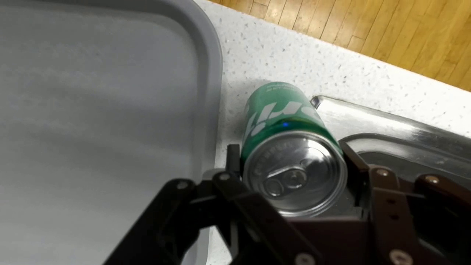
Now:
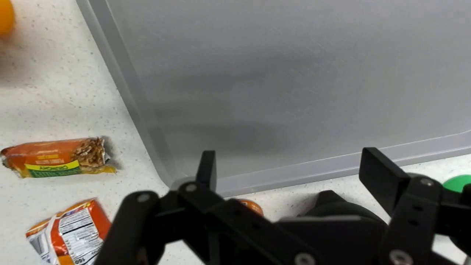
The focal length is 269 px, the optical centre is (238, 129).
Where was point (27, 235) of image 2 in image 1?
out of view
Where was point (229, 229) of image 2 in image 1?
on the gripper
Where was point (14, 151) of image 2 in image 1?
out of view
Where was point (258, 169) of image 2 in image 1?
out of view
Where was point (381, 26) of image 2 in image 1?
[58, 146]
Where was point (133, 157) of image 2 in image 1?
out of view
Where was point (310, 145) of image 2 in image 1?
out of view
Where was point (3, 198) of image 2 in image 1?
out of view
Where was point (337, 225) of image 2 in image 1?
on the gripper
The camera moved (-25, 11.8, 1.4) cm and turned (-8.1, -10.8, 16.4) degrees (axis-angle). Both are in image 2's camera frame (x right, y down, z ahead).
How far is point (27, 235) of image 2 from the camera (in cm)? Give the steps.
Same point in image 1: out of view, so can't triangulate
Depth: about 37.7 cm
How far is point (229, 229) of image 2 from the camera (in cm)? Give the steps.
Same point in image 1: it moves with the camera, so can't triangulate
Depth: about 8.4 cm
